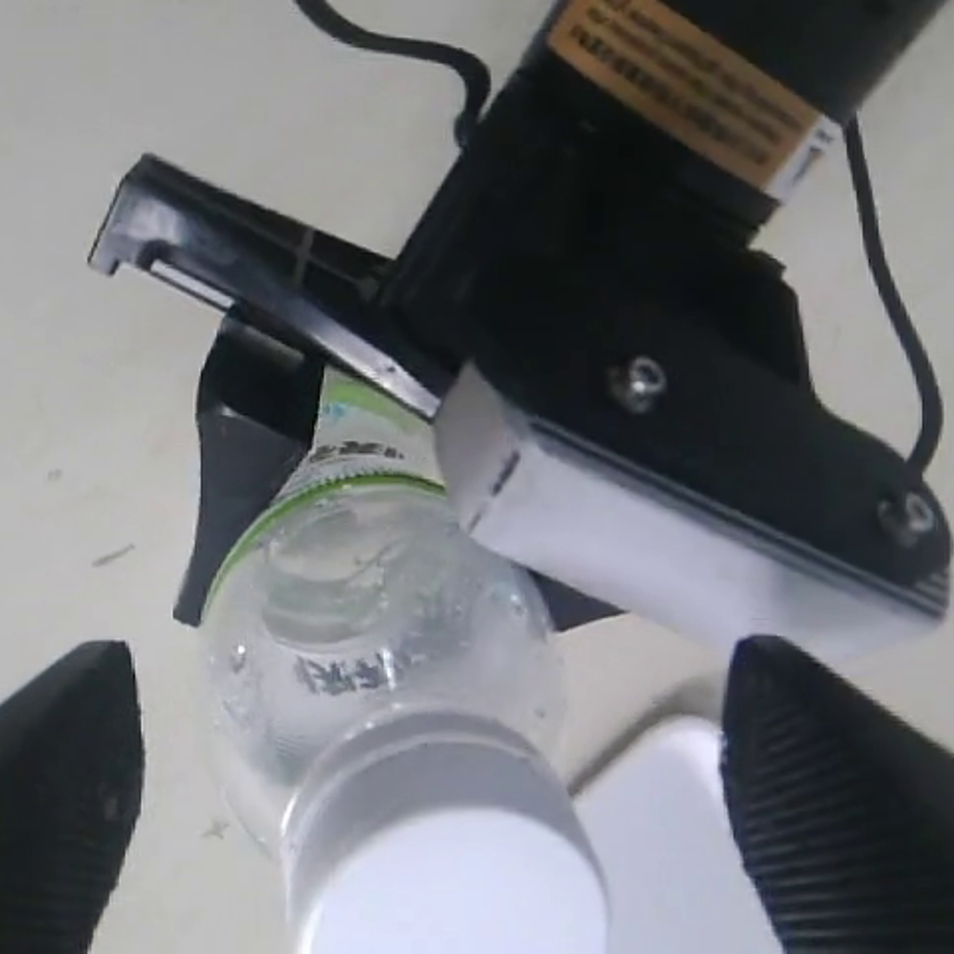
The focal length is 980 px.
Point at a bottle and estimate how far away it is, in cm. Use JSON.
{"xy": [384, 696], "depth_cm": 14.0}
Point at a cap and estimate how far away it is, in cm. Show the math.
Pixel: (434, 839)
Opposite edges: (285, 832), (583, 832)
Size in the image = 583 - 285 = 298 px
True size ≈ 3.8 cm
Distance from the camera = focal length × true size / size in the image = 980 × 3.8 / 298 = 12.5 cm
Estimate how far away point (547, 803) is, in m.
0.122
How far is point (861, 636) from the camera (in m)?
0.135
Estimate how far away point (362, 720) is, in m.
0.133
